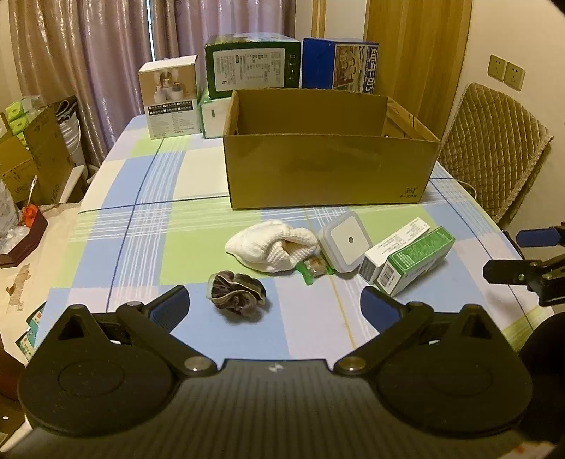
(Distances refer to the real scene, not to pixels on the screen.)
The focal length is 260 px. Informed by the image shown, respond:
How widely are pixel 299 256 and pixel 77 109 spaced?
61.80 inches

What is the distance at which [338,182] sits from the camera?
1.259ft

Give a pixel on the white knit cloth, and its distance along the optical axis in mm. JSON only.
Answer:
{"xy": [272, 245], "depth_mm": 300}

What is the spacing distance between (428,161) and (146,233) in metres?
0.456

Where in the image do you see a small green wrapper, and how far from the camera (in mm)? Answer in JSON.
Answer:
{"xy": [313, 267], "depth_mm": 316}

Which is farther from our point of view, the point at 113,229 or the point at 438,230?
the point at 113,229

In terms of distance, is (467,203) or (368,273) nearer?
(368,273)

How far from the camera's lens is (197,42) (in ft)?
3.792

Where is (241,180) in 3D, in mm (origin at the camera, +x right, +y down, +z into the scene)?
(-51, -63, 368)

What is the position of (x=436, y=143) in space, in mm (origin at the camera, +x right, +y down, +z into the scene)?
(245, -127, 342)

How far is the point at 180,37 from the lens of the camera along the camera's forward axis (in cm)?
110.6

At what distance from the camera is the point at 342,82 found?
58.2 centimetres

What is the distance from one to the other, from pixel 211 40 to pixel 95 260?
51.1 cm

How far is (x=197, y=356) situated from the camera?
63 mm

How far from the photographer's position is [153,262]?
13.00 inches

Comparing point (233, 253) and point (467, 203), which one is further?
point (467, 203)

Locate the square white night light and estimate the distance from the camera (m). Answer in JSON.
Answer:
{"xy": [345, 245], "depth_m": 0.313}

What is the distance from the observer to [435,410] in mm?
38

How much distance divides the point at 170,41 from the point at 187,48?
110mm

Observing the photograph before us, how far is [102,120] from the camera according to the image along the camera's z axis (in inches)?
49.79

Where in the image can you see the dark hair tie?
[236, 291]
